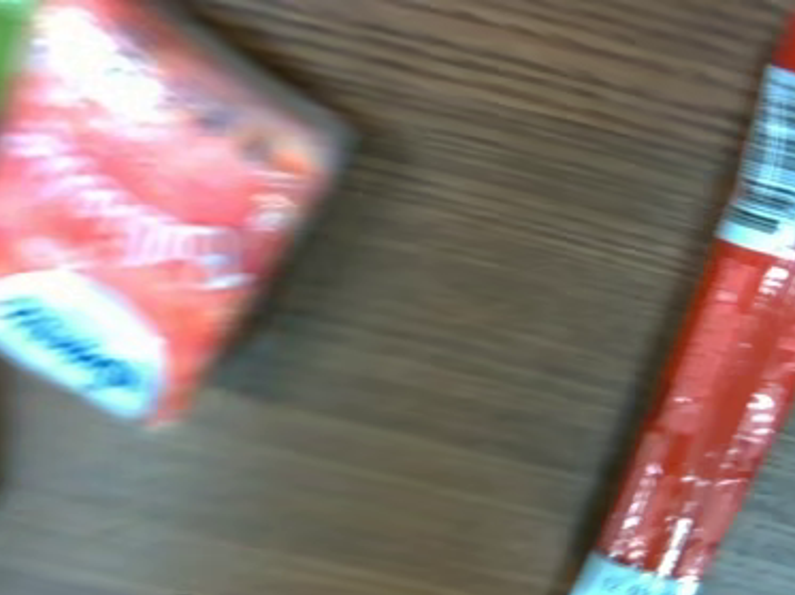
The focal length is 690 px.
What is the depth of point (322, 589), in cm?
20.1
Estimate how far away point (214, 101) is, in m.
0.116
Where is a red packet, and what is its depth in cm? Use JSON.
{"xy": [163, 158], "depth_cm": 12.1}
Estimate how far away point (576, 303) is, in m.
0.157
